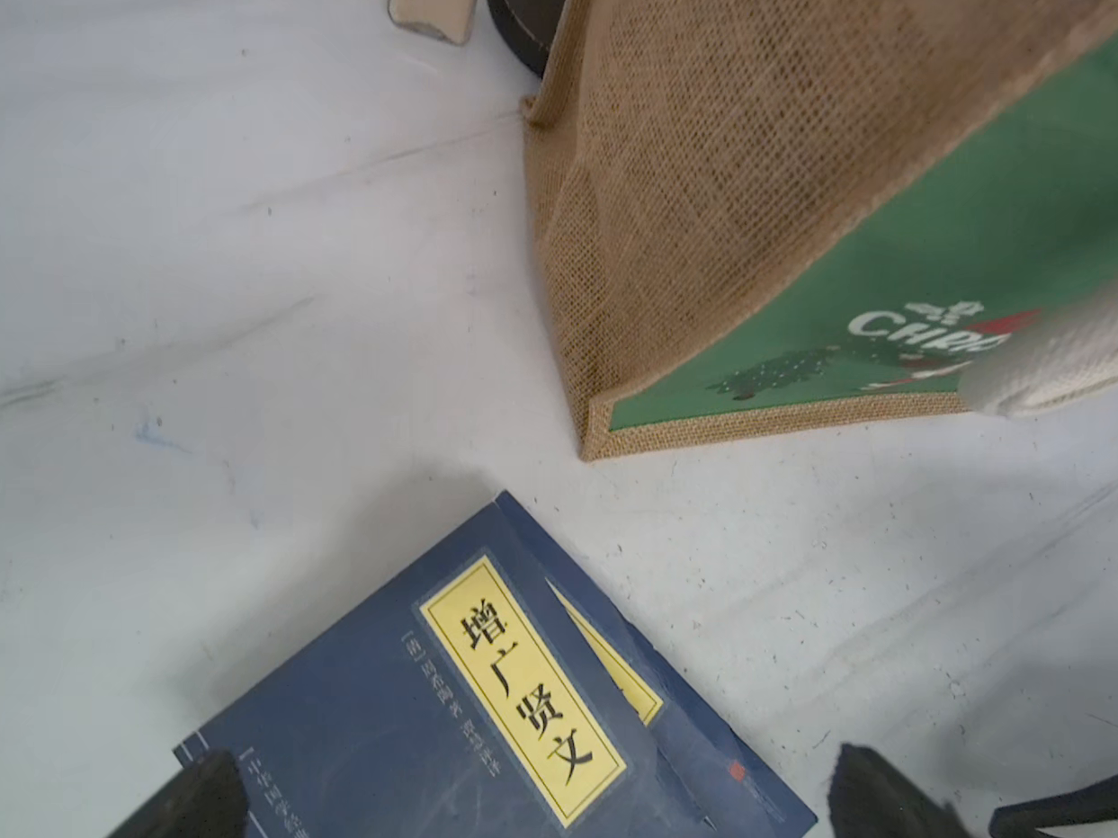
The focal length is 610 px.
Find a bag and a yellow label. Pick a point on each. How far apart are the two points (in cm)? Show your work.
Bag: at (887, 112), depth ≈ 12.0 cm
Yellow label: at (551, 731), depth ≈ 22.2 cm
Offset in the image plane ≈ 17.4 cm
Depth offset = 22.2 − 12.0 = 10.2 cm
Distance = √(offset in the image plane² + depth offset²) = √(17.4² + 10.2²) = 20.2 cm
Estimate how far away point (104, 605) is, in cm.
22.1
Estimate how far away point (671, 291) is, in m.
0.205
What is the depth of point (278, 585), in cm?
23.9
